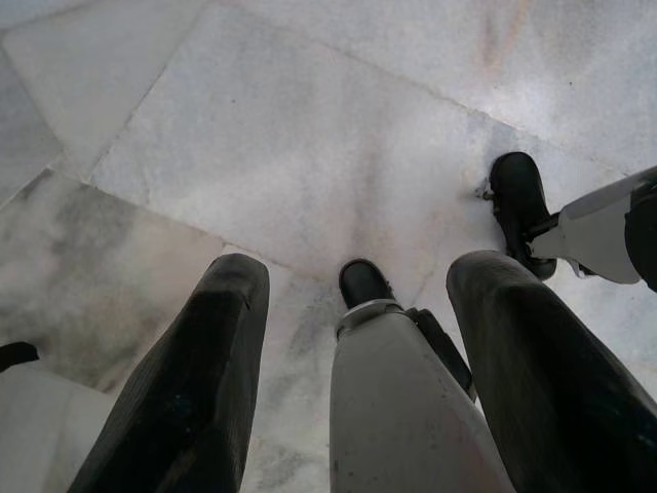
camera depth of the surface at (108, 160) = 63 cm
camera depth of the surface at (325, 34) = 60 cm
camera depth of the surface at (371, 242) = 64 cm
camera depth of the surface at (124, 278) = 65 cm
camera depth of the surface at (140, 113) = 62 cm
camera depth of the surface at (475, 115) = 61 cm
